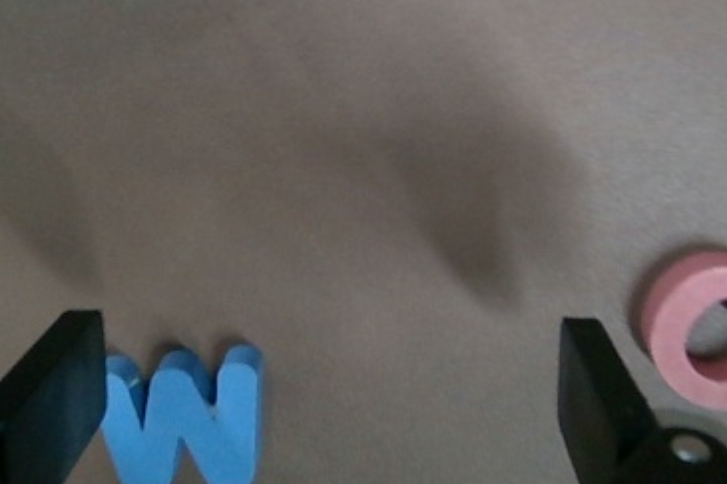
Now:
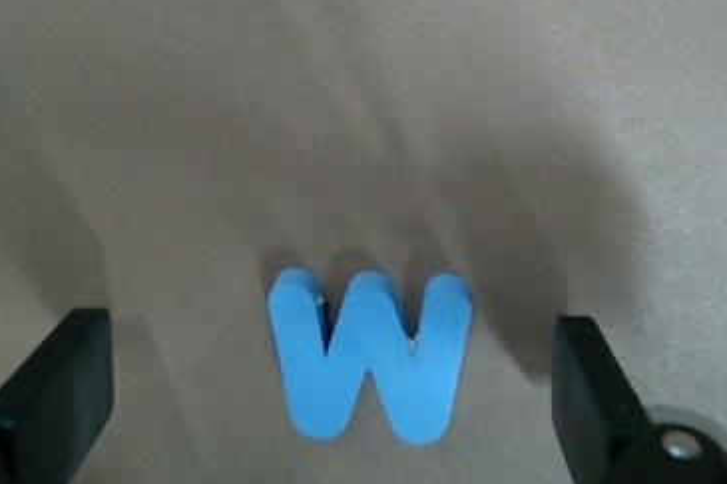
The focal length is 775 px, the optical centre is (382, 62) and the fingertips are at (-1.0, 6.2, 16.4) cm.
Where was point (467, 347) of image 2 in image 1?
[260, 406]
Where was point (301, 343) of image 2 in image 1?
[120, 422]
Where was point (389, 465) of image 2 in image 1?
out of view
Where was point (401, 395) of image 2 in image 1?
[210, 454]
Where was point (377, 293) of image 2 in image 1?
[178, 372]
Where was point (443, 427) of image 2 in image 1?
[250, 475]
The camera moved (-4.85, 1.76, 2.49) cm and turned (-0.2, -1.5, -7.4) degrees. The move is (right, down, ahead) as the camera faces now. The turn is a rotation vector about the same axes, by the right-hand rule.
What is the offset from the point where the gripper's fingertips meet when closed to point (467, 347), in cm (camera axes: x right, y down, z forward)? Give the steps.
Match in image 1: (260, 406)
Lens distortion: small
Without the rotation = (260, 406) rotated by (0.2, 1.5, 7.4) degrees = (238, 384)
Shift in x = 238 - 467 = -229 px
Pixels from centre = 238 - 382 = -144 px
Depth = (focal length × move right - pixels from centre × move ahead) / shift = (775 × (-4.85) - (-144) × 2.49) / (-229) = (-3758.75 - (-358.56)) / (-229) = -3400.19 / (-229) = 14.8 cm
Right of the camera = (x - centre x) × depth / focal length = (467 - 382) × 14.8 / 775 = 1.6 cm
Down from the camera = (y - centre y) × depth / focal length = (347 - 62) × 14.8 / 775 = 5.4 cm
From the fingertips = (right, down, depth) - fingertips = (1.6, 5.4, 14.8) - (-1.0, 6.2, 16.4) = (2.6, -0.8, -1.6) cm
Would the fingertips close on that exact spot? maybe
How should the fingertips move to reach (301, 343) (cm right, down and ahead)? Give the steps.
Match in image 1: (120, 422)
Lens distortion: small
Without the rotation = (120, 422) rotated by (0.2, 1.5, 7.4) degrees = (99, 380)
Shift in x = 99 - 301 = -202 px
Pixels from centre = 99 - 382 = -283 px
Depth = (focal length × move right - pixels from centre × move ahead) / shift = (775 × (-4.85) - (-283) × 2.49) / (-202) = (-3758.75 - (-704.67)) / (-202) = -3054.08 / (-202) = 15.1 cm
Right of the camera = (x - centre x) × depth / focal length = (301 - 382) × 15.1 / 775 = -1.6 cm
Down from the camera = (y - centre y) × depth / focal length = (343 - 62) × 15.1 / 775 = 5.5 cm
From the fingertips = (right, down, depth) - fingertips = (-1.6, 5.5, 15.1) - (-1.0, 6.2, 16.4) = (-0.6, -0.7, -1.3) cm
Would the fingertips close on that exact spot? yes
